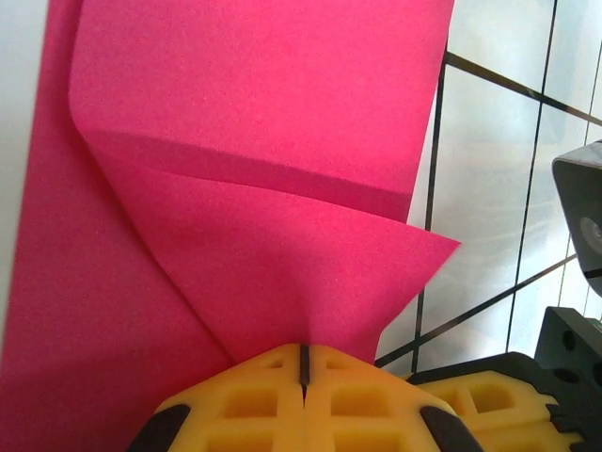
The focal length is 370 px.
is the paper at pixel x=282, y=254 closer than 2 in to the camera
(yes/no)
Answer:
no
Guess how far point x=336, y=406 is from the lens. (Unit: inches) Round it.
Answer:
3 in
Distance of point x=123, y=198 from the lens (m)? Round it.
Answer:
0.06 m
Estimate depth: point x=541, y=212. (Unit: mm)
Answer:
212 mm
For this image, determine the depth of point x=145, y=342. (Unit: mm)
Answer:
70 mm
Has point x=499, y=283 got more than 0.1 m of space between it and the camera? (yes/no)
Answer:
yes
